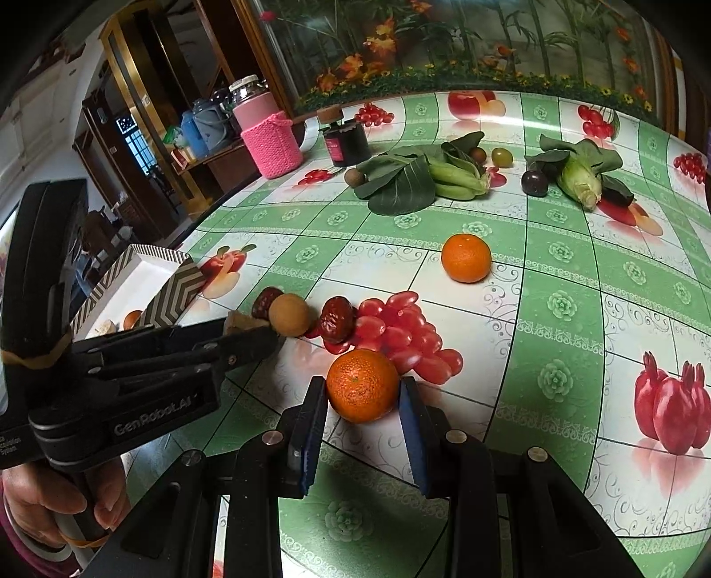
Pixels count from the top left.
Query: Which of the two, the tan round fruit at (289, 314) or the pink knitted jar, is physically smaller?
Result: The tan round fruit
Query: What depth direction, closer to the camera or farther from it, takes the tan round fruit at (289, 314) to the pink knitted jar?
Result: Farther
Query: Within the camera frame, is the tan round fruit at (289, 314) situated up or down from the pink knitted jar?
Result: Down
